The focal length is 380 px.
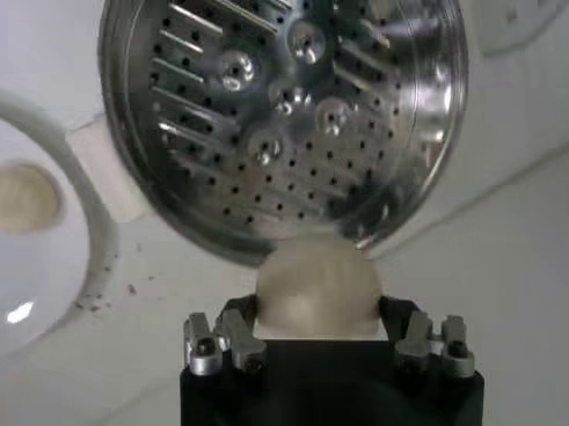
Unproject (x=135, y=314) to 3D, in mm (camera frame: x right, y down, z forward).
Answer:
(-213, 145, 548)

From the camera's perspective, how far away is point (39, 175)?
0.46 m

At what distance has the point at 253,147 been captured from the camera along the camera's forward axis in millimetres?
362

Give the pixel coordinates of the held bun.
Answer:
[314,285]

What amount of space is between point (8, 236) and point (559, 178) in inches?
32.75

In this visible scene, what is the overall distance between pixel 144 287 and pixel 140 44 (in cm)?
33.8

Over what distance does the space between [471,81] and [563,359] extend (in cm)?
38.9

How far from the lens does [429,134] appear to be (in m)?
0.35

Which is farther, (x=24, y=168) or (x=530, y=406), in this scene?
(x=24, y=168)

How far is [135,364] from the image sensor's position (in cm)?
57.0

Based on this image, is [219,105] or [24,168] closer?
[219,105]

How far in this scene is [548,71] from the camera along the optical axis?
567mm

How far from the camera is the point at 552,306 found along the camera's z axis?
41.1 cm

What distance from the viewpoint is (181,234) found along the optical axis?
12.15 inches

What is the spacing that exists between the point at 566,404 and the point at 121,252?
20.44 inches

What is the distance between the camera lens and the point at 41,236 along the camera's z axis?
48.3cm

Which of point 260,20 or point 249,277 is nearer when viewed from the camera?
point 260,20

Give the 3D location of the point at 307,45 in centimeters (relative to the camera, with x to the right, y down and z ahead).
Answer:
(2.1, -15.2, 34.4)
